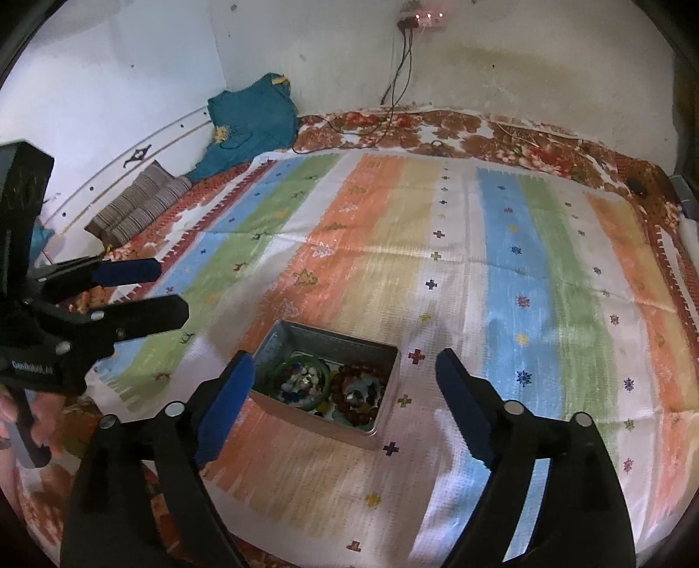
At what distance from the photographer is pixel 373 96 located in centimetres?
86.7

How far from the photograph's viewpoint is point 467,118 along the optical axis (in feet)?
2.432

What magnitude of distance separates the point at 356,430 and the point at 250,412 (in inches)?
5.91

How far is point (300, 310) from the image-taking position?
14.83 inches

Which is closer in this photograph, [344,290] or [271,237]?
[344,290]

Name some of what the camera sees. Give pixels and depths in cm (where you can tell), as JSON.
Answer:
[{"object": "bangle", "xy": [321, 396]}, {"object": "metal box", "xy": [371, 350], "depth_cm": 26.4}, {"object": "striped mat", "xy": [503, 271], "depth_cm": 36.7}]

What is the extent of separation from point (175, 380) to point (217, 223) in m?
0.407

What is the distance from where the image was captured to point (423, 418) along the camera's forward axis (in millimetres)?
248

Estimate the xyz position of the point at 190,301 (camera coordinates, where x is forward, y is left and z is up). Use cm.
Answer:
(41.3, 27.9, -2.7)

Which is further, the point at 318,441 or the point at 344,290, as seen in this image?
the point at 344,290

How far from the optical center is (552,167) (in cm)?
57.9

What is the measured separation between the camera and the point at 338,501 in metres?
0.195

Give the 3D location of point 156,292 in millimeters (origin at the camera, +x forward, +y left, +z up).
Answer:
(445, 392, -12)

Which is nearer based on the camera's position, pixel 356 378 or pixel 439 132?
pixel 356 378

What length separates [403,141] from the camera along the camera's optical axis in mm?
752

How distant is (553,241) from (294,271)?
48.2 cm

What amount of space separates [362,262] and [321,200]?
0.223 m

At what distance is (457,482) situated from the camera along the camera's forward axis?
191mm
